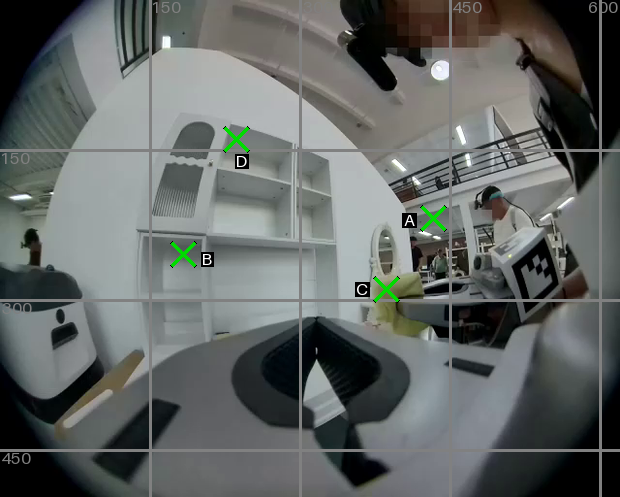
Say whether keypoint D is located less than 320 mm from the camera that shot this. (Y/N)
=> N
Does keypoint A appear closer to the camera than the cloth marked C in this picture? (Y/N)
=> N
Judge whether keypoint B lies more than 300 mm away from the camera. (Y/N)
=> Y
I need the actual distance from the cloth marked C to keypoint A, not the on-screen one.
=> Roughly 4840 mm.
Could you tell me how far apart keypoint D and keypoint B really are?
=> About 732 mm apart.
